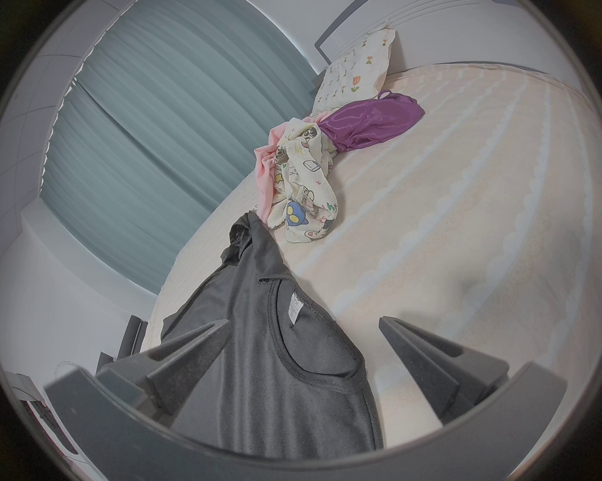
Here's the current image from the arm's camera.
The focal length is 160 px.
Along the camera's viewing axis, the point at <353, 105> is 25.9cm out.
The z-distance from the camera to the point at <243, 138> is 125.3cm.
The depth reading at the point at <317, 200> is 20.5cm.
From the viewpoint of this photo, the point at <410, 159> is 19.7cm away.
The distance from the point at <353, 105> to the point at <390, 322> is 36.9cm.
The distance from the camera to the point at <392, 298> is 12.3cm.
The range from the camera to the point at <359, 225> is 19.3cm.
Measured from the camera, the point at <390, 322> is 8.0cm away.
